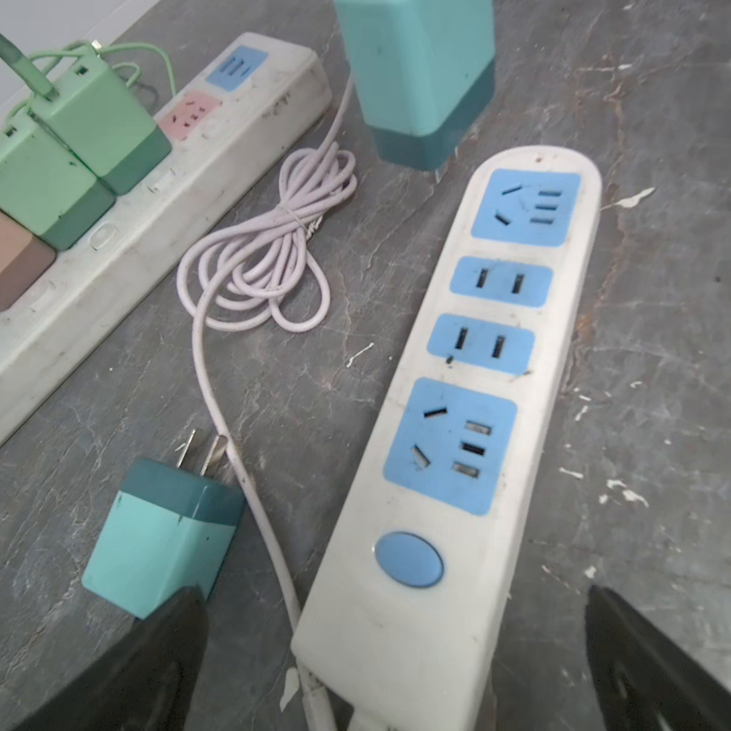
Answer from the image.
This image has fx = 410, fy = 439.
**Question:** How far are the tips of the gripper jaws from the small adapter at (x=28, y=176)?
**Answer:** roughly 24.5 cm

**Question:** How far are the tips of the gripper jaws from the white power strip at (x=406, y=605)?
**Answer:** roughly 1.9 cm

**Question:** How far are the tips of the gripper jaws from the teal plug at (x=174, y=516)?
**Answer:** roughly 9.1 cm

